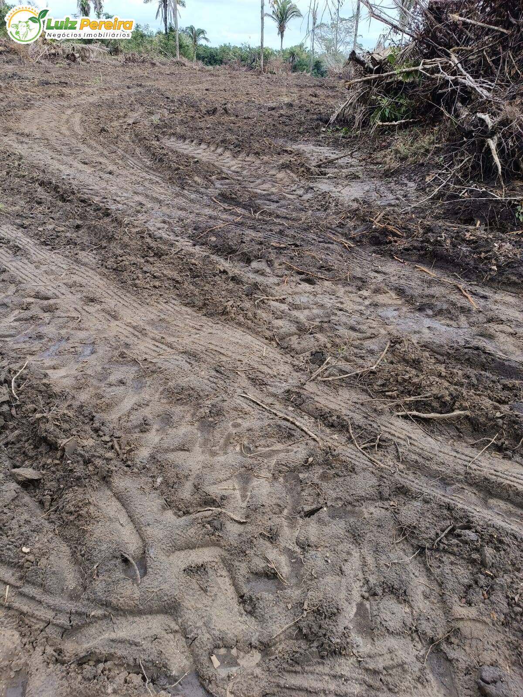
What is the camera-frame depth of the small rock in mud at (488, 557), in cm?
219.5
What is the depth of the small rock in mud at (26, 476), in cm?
254.1
